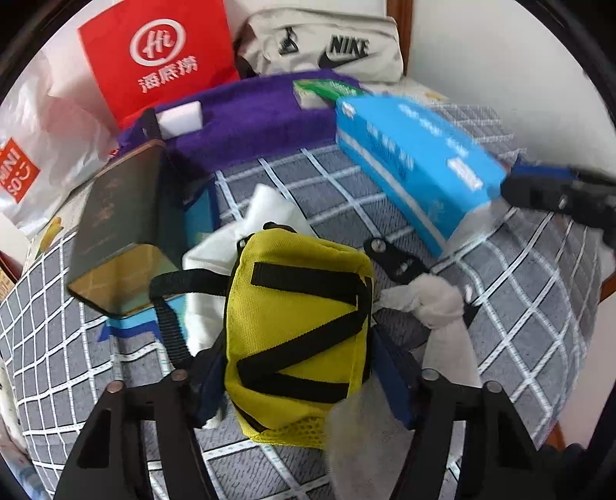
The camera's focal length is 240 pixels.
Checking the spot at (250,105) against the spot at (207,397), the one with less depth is the spot at (207,397).
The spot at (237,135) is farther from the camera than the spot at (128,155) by 4.2cm.
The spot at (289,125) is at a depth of 19.0cm.
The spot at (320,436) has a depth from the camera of 8.4cm.
